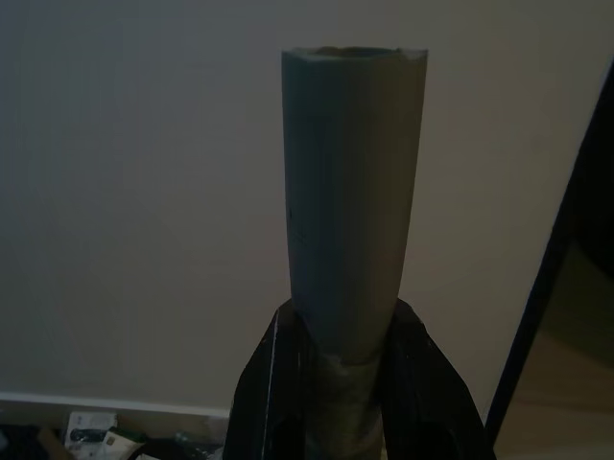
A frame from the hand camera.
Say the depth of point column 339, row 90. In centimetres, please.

Around 5.9 centimetres

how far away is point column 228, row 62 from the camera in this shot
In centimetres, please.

Around 43.5 centimetres

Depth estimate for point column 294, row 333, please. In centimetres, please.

Around 7.9 centimetres

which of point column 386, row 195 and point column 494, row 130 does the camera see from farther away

Point column 494, row 130

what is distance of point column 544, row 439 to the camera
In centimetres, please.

Around 77.1 centimetres

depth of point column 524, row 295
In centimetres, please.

Around 54.1 centimetres

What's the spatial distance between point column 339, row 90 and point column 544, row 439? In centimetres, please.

Around 96.0 centimetres

